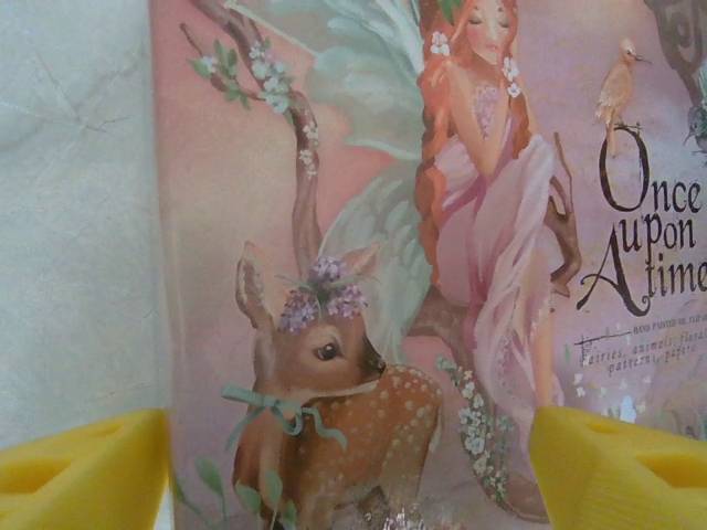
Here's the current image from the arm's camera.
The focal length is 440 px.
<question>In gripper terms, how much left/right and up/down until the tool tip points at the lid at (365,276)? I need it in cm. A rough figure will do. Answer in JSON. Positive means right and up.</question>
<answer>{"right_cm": 0, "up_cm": 3}</answer>
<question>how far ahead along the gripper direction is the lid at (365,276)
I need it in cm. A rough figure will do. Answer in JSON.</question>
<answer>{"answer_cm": 1}</answer>
